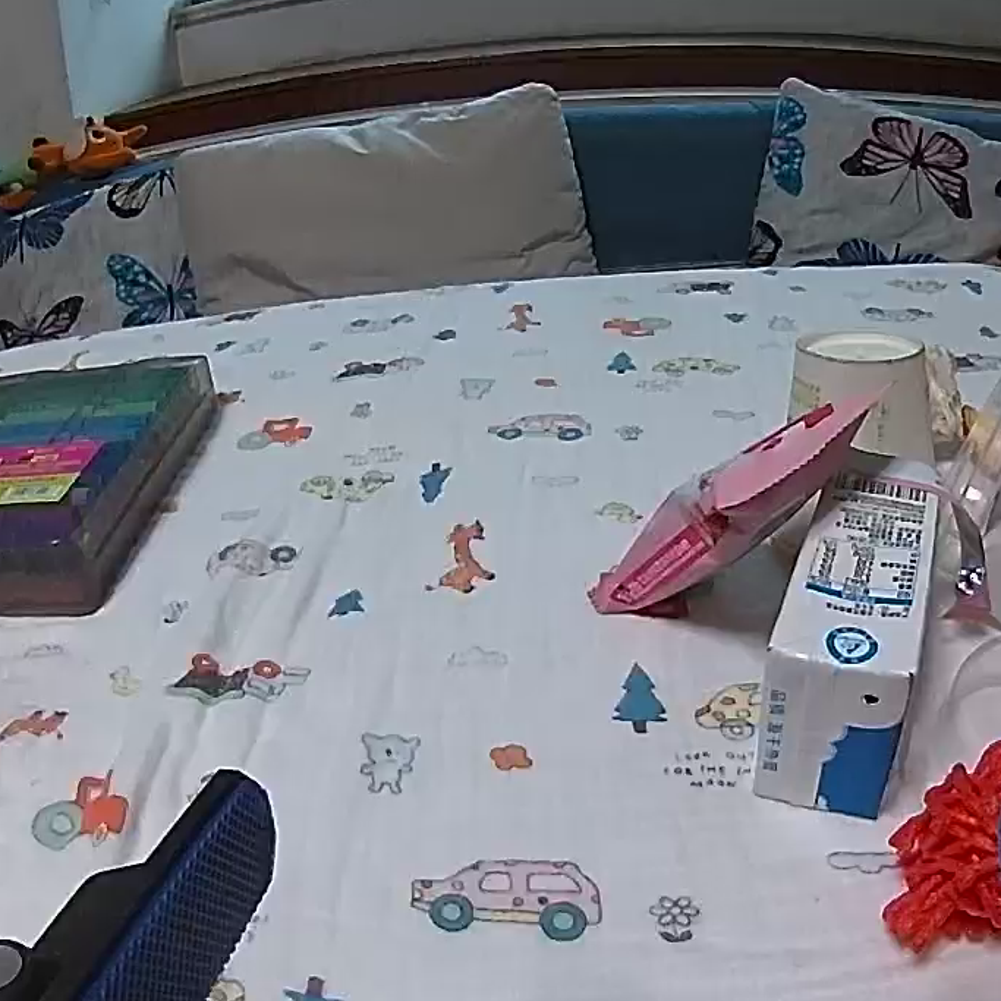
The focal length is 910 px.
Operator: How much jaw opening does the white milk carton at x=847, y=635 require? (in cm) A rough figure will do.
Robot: 4 cm
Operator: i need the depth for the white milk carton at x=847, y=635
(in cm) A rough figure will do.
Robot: 24 cm
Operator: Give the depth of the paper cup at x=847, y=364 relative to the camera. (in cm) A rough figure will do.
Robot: 33 cm
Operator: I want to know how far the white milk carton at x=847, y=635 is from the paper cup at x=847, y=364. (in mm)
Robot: 129 mm
